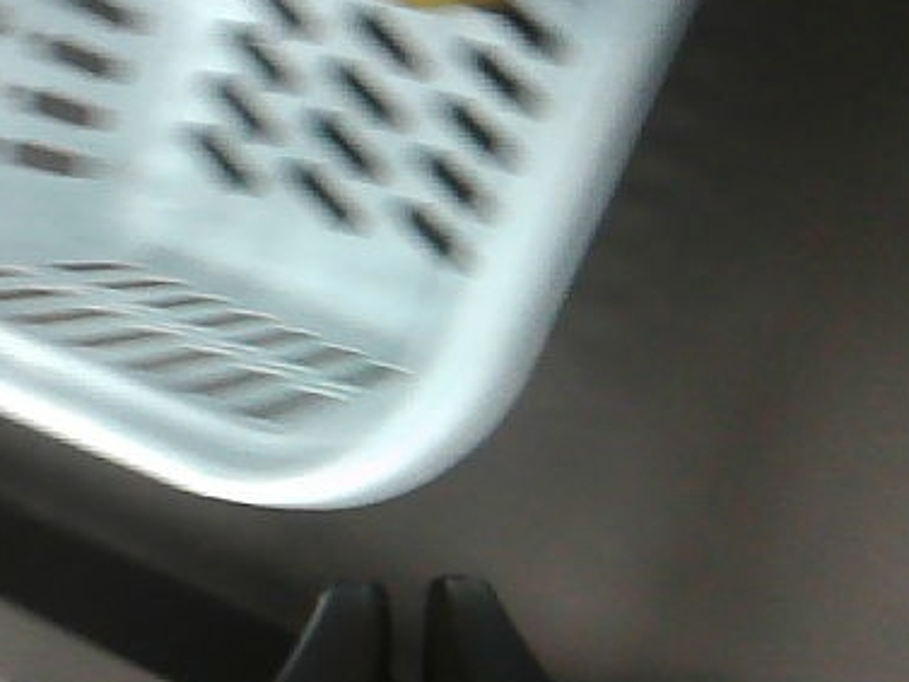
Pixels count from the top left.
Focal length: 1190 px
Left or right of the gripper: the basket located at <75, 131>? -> Left
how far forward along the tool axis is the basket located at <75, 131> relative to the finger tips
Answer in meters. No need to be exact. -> Approximately 0.28 m
